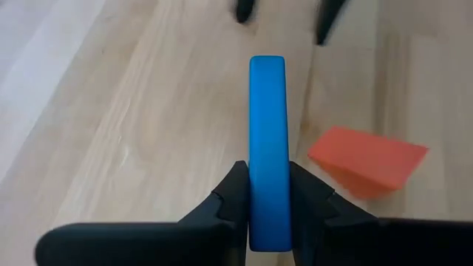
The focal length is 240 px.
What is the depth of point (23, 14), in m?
0.211
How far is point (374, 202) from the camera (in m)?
0.145
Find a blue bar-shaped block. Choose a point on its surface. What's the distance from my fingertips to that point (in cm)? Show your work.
Where the fingertips would meet: pixel (260, 177), depth ≈ 11.0 cm
Blue bar-shaped block: pixel (270, 209), depth ≈ 8.2 cm
Ahead = object depth - fingertip depth = 8.2 - 11.0 = -2.8 cm
Right of the fingertips ≈ 0.1 cm
Down from the fingertips ≈ 0.6 cm
Distance = √(ahead² + right² + down²) = √((-2.8)² + 0.1² + 0.6²) = 2.9 cm
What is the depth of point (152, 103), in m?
0.175
